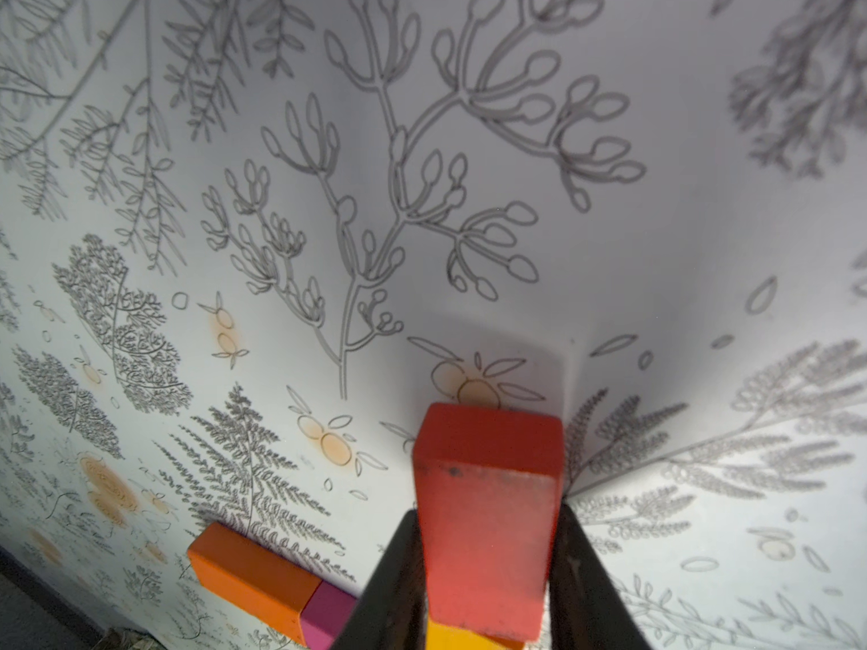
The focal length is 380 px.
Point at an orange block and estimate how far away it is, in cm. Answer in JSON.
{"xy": [247, 574], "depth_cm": 15.8}
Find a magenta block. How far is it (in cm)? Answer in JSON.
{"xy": [324, 617], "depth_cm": 15.0}
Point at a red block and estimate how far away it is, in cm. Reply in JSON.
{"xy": [487, 456], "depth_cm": 7.5}
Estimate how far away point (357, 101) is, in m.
0.068
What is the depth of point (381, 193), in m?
0.075
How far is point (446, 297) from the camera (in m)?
0.080
